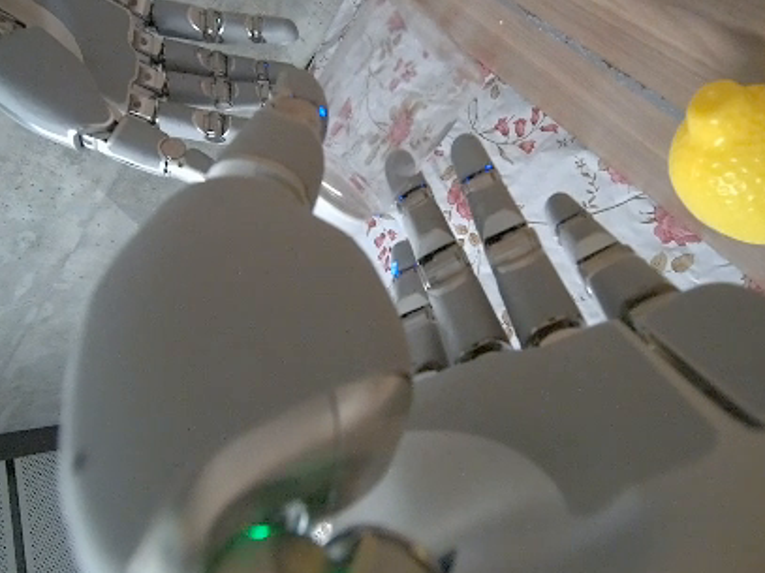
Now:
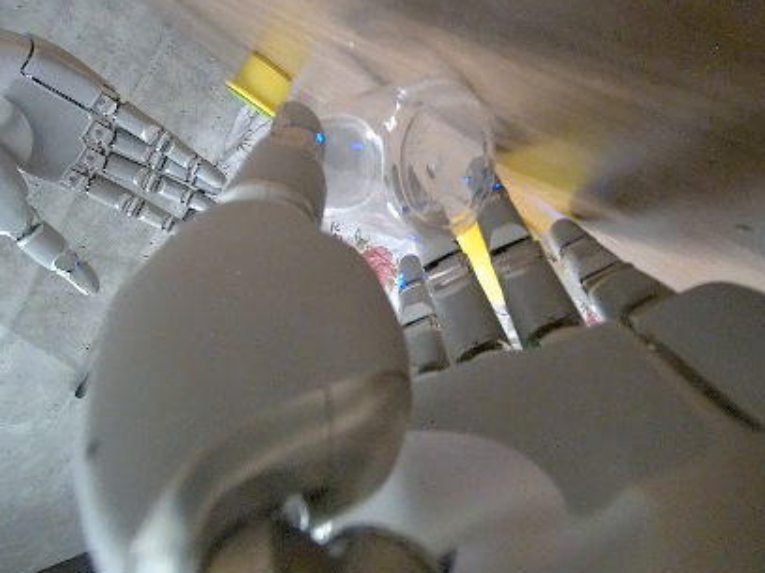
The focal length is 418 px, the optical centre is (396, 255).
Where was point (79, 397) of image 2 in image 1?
hidden
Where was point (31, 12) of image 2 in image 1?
out of view
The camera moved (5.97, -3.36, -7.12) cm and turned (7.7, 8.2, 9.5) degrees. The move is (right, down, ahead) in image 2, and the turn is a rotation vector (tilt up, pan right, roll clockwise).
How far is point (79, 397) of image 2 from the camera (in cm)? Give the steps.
In image 1: hidden, so can't triangulate
Estimated depth ≈ 112.0 cm
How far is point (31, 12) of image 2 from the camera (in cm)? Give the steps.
In image 1: out of view, so can't triangulate
Estimated depth ≈ 68.9 cm
